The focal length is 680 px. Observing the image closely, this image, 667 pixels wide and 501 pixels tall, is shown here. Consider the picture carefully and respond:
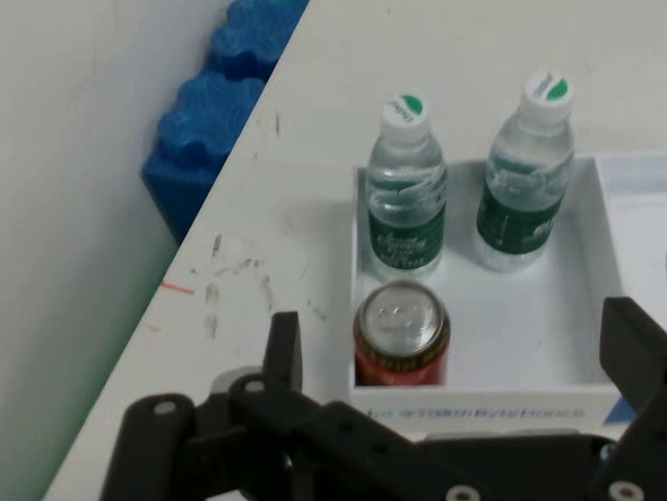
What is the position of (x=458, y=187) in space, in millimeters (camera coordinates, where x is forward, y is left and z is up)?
(569, -104, 53)

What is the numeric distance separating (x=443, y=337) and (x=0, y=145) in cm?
39.0

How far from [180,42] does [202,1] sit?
0.213 feet

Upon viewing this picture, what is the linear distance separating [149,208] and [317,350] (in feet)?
1.097

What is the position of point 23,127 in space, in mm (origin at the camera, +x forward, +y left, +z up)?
(582, 261, 104)

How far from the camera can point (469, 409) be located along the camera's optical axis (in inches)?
18.50

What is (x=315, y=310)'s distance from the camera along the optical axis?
0.570 m

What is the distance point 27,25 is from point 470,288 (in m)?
0.423

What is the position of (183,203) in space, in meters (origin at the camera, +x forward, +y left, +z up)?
(0.798, 0.174, 0.055)

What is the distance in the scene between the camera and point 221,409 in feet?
0.448

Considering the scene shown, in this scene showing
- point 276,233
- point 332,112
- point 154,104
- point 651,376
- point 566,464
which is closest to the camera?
point 566,464

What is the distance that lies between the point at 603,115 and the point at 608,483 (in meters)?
0.624

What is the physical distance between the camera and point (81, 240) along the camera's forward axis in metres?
0.685

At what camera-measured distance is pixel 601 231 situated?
51.9cm

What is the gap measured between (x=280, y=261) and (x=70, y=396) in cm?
29.2

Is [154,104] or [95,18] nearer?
[95,18]

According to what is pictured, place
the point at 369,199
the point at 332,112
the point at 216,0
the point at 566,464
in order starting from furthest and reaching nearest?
the point at 216,0 > the point at 332,112 > the point at 369,199 > the point at 566,464

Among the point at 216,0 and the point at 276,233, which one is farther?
the point at 216,0

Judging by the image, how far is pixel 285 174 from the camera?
2.130 ft

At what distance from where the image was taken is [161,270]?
847mm

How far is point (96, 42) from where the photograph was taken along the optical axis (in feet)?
2.127

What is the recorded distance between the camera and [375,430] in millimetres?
111

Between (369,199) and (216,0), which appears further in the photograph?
(216,0)
